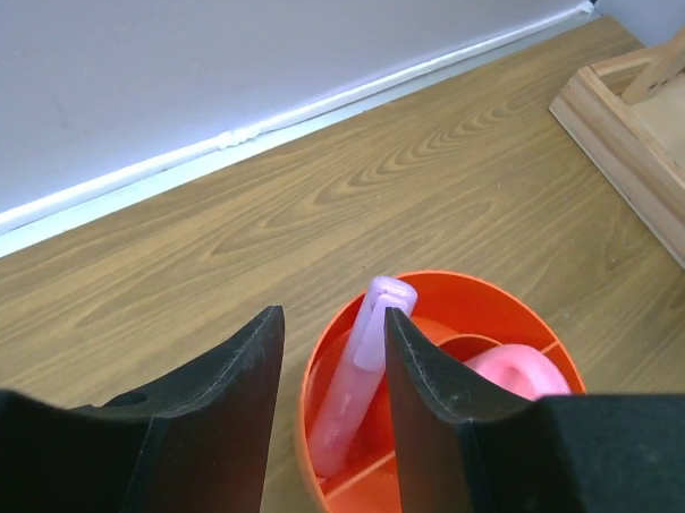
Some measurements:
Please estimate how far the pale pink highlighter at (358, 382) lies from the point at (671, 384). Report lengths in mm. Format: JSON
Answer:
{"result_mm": 290}
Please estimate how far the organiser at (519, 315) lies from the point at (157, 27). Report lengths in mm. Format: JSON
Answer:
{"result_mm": 280}
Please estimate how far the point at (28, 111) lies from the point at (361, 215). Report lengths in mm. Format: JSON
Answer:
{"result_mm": 234}
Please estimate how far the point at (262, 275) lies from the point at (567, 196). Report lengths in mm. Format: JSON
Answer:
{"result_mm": 293}
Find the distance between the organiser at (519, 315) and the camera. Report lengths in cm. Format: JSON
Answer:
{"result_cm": 24}
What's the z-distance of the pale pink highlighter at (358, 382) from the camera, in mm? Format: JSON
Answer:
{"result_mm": 211}
